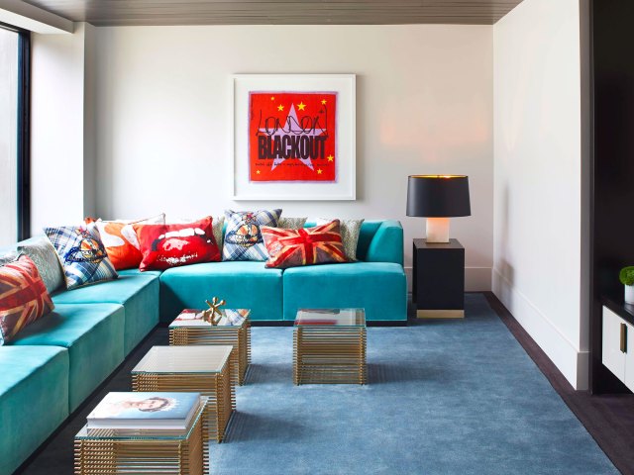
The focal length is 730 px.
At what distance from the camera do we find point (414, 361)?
4484mm

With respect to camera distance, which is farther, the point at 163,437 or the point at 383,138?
the point at 383,138

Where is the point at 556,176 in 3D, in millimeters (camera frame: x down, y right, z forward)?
(-361, 1418, 4309)

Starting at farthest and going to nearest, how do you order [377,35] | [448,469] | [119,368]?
[377,35] > [119,368] > [448,469]

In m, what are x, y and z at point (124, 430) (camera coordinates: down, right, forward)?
(0.66, -0.66, 2.49)

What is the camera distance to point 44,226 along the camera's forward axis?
243 inches

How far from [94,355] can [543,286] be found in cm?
279

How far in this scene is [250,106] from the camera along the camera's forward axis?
252 inches

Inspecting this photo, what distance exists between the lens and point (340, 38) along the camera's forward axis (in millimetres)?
6391

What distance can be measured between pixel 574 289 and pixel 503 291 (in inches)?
83.5

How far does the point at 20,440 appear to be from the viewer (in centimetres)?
273

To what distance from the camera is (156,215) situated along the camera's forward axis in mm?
6453

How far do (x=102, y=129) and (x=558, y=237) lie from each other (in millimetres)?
4105

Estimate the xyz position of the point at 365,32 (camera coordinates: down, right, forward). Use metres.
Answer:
(-1.81, 0.42, 6.39)

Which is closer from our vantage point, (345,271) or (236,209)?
(345,271)

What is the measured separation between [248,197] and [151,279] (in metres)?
1.55

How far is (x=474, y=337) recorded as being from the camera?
16.5 ft

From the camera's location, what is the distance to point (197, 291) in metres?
5.42

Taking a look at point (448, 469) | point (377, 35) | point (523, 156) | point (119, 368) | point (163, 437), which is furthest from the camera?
point (377, 35)

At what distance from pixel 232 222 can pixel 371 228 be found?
114cm

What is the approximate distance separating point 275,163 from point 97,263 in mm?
2063

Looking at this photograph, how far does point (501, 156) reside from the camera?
6.16 m

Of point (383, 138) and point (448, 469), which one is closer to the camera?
point (448, 469)
